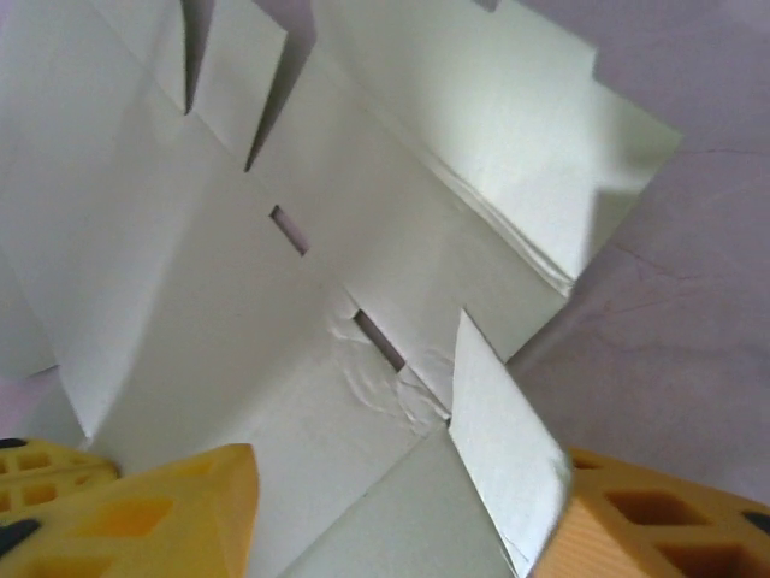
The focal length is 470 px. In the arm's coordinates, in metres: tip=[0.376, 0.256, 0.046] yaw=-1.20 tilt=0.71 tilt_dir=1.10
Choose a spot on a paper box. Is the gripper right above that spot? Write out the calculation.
Paper box: pixel (445, 169)
Spot straight below the gripper: (449, 432)
Error right in the image ≈ 0.001 m
Error up in the image ≈ 0.067 m
Image right, in the arm's axes = (cos(yaw), sin(yaw)) = (cos(-1.20), sin(-1.20)) = (0.362, -0.932)
Image up, in the arm's axes = (-sin(yaw), cos(yaw)) = (0.932, 0.362)
Move = error right × image right + error up × image up = 0.001 × (0.362, -0.932) + 0.067 × (0.932, 0.362) = (0.063, 0.023) m
Target = tip + move = (0.376, 0.256) + (0.063, 0.023) = (0.439, 0.279) m
Distance to move = √(0.063² + 0.023²) = 0.067 m
Lined up (within 0.02 m)? 0.067 ≥ 0.02, so no
